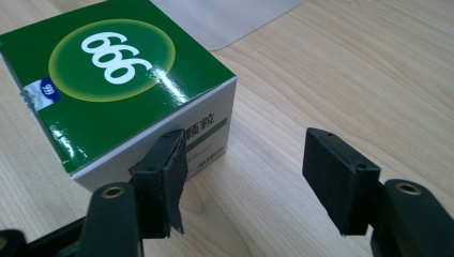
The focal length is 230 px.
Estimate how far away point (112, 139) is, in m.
0.08
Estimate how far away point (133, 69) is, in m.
0.09
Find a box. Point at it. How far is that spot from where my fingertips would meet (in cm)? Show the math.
Where the fingertips would meet: at (245, 141), depth ~ 11.2 cm
Box: at (120, 80), depth ~ 9.1 cm
Forward = object depth - fingertip depth = 9.1 - 11.2 = -2.1 cm
Right of the fingertips ~ -5.1 cm
Down from the fingertips ~ -2.5 cm
Straight-line distance = sqrt(forward**2 + right**2 + down**2) = sqrt((-2.1)**2 + (-5.1)**2 + (-2.5)**2) = 6.1 cm
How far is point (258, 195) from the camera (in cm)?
15.6
